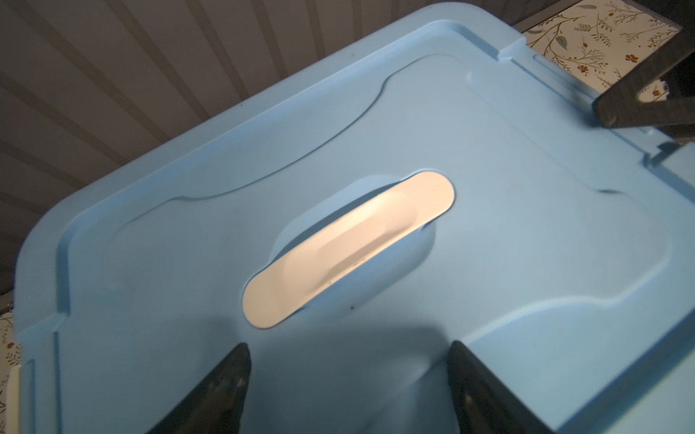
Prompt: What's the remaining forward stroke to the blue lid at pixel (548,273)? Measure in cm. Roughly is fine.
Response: approx. 2 centimetres

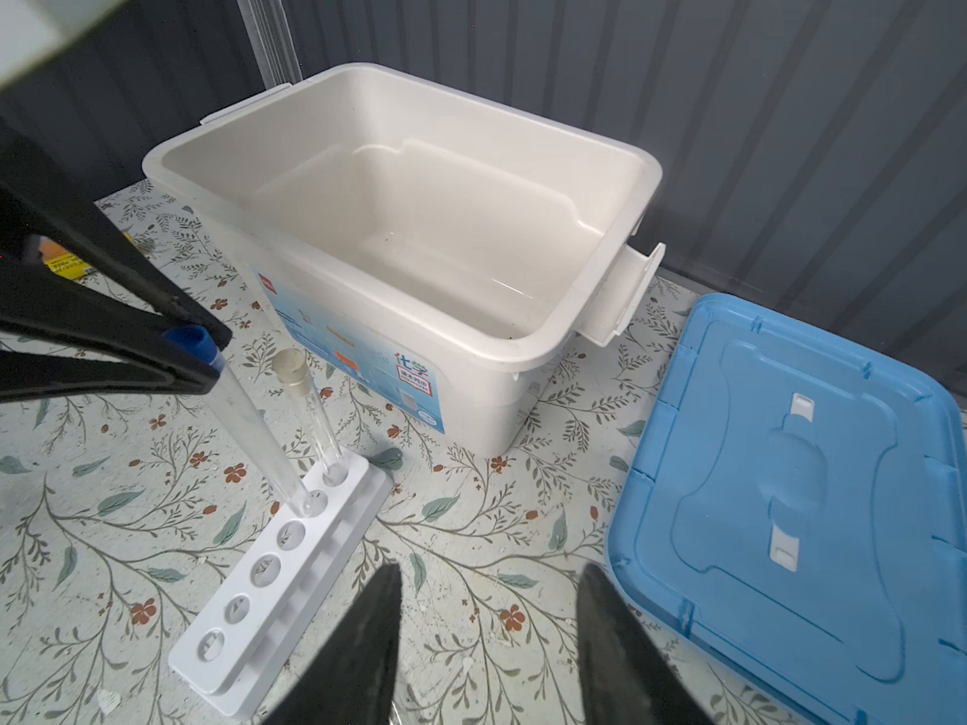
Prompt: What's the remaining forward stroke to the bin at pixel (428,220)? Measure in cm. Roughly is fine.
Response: approx. 43 centimetres

